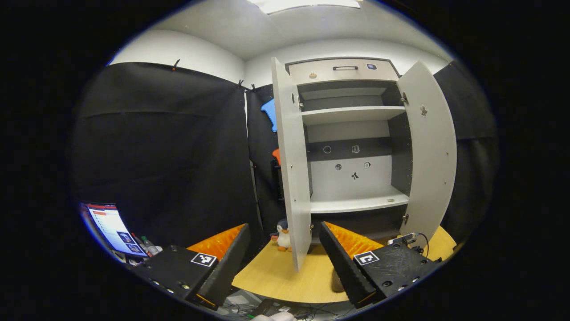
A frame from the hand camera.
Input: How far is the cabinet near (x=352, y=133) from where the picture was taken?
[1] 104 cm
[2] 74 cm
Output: 2
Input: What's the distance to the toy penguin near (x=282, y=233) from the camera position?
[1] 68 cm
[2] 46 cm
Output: 1
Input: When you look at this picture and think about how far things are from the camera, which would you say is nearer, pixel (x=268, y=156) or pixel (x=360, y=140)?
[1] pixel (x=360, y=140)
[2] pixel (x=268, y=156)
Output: 1
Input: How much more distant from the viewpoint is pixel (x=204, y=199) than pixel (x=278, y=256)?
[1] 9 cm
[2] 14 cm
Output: 2
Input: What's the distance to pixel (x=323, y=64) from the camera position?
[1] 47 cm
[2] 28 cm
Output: 1
